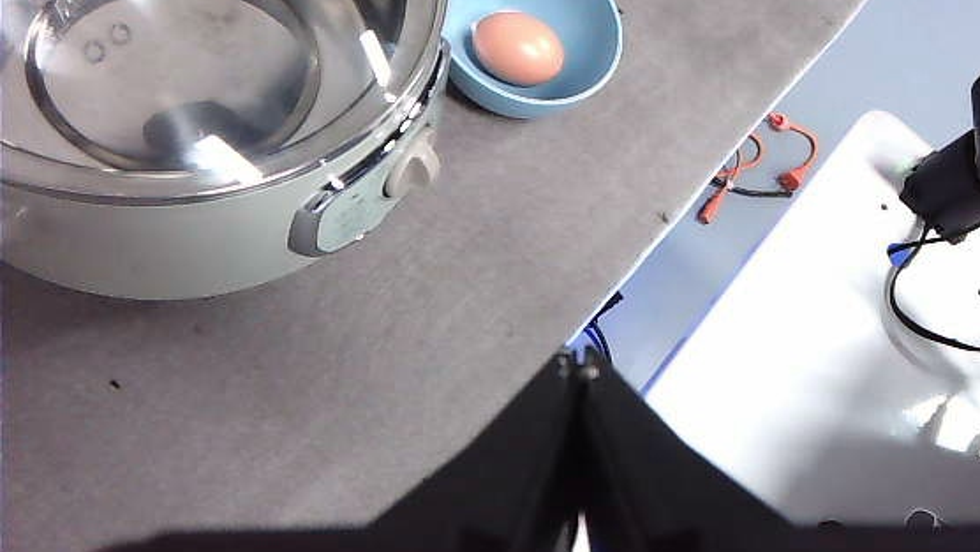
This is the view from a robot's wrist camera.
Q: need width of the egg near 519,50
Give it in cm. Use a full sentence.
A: The egg near 519,50 is approximately 5.6 centimeters in width.
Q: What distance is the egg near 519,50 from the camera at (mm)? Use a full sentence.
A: Relative to the camera, the egg near 519,50 sits at a depth of 491 millimeters.
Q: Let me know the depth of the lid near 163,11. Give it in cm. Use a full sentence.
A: The lid near 163,11 appears at a camera distance of 41.7 centimeters.
